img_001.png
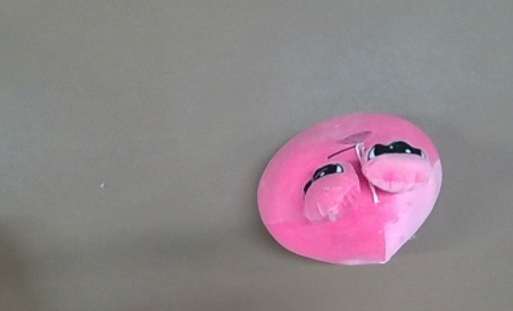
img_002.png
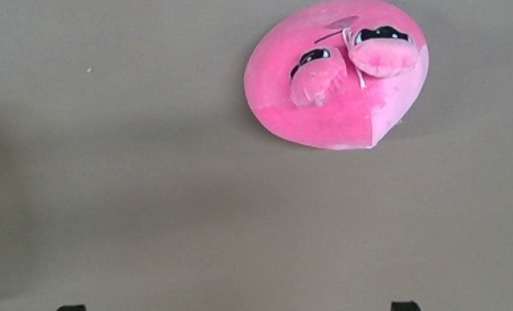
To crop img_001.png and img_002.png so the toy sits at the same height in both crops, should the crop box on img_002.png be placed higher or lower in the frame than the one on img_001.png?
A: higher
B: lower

A

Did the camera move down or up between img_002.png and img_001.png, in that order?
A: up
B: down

A

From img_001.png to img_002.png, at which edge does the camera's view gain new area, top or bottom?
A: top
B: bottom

B

